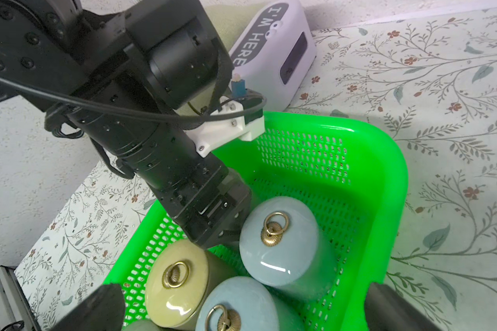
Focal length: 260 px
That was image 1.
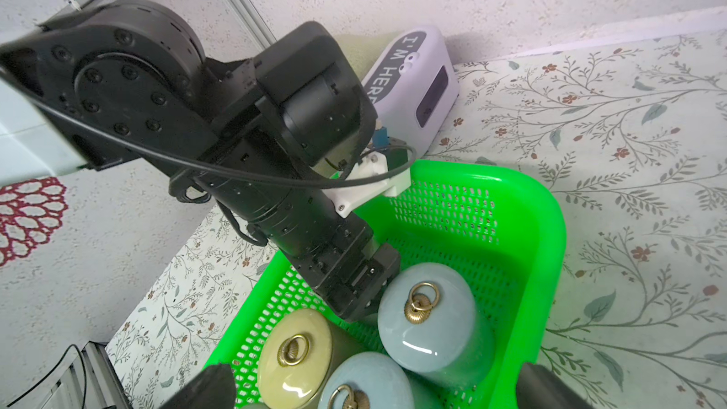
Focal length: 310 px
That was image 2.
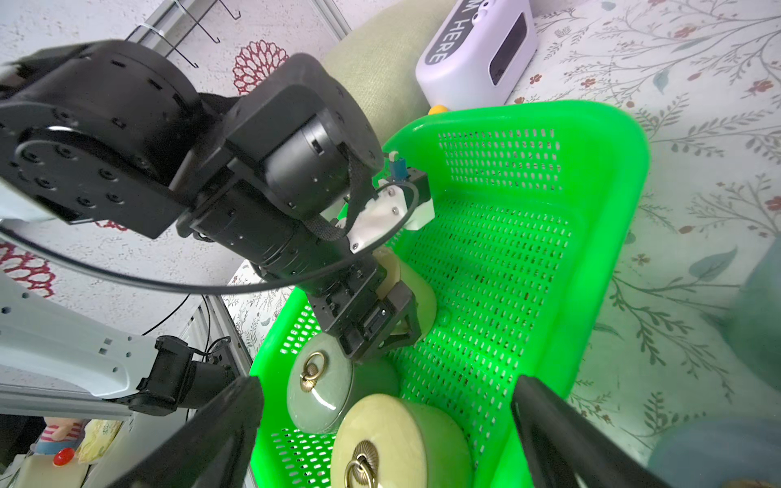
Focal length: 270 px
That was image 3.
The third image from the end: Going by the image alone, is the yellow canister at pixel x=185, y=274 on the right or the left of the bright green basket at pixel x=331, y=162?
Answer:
left
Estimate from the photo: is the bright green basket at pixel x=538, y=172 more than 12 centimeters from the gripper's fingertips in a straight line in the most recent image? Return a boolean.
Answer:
true
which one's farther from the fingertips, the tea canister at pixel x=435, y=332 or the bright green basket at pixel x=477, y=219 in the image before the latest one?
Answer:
bright green basket
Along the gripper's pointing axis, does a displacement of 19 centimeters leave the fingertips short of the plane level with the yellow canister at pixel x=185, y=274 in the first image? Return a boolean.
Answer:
false
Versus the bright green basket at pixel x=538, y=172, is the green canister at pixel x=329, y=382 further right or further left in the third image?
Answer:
left
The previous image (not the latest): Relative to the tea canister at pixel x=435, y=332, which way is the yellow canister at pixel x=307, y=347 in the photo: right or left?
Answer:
left
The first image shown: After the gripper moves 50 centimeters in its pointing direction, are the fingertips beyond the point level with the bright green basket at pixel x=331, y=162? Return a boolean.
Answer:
true
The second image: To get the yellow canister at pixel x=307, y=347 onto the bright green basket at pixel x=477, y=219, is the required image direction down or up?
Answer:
up
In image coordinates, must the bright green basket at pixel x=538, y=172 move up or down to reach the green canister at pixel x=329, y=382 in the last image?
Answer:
down
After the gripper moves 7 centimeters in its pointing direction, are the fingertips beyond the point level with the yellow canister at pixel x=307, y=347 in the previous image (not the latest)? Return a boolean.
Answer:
false
